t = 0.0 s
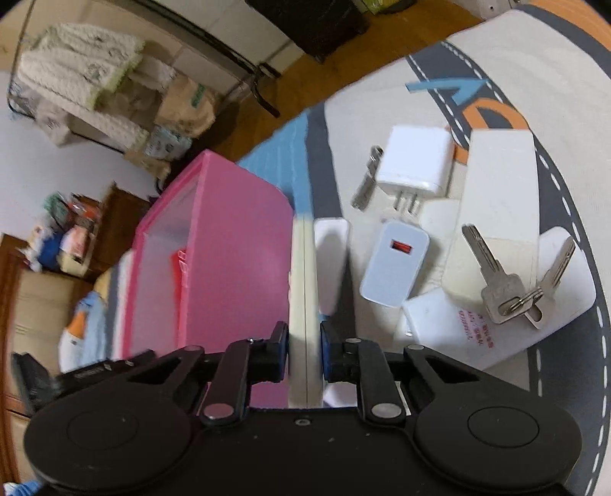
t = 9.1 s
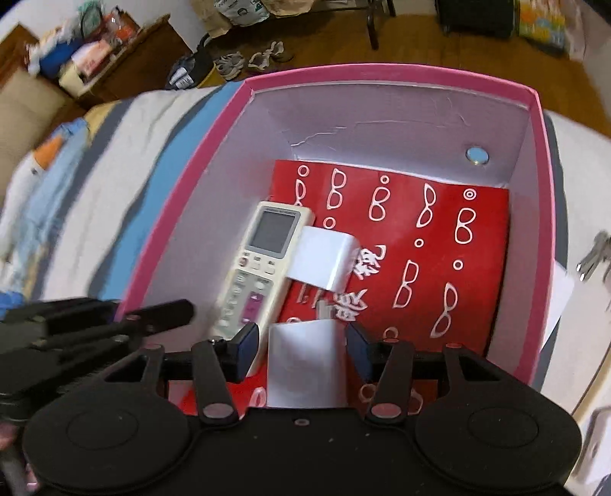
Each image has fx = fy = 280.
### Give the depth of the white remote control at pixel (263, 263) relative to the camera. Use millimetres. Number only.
214

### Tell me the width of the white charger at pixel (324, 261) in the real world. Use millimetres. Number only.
43

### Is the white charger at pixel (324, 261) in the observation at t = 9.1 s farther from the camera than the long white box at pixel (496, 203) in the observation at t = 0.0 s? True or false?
true

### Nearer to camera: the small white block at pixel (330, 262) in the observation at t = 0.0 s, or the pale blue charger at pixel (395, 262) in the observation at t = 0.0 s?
pale blue charger

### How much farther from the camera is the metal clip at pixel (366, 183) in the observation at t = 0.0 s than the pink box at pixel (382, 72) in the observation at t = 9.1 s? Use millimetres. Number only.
101

